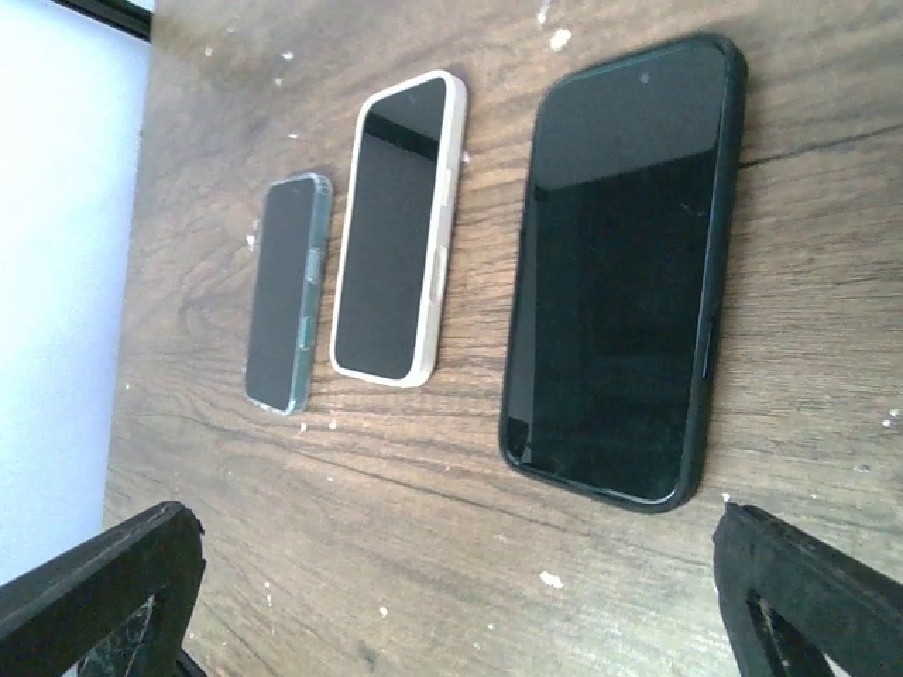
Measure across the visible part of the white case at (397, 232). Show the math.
Physical span ~ 15.1 cm
Endpoints: (378, 382), (418, 77)
Span in the image = sqrt((418 - 378)**2 + (382 - 77)**2) = 308 px
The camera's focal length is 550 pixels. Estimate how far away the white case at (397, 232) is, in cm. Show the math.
Depth = focal length * physical span / span in the image = 550 * 15.1 / 308 = 27.0 cm
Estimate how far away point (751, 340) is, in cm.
16.3
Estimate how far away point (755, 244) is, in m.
0.165
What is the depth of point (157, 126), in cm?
63.4
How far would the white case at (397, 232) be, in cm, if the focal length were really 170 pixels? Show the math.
Depth = focal length * physical span / span in the image = 170 * 15.1 / 308 = 8.3 cm
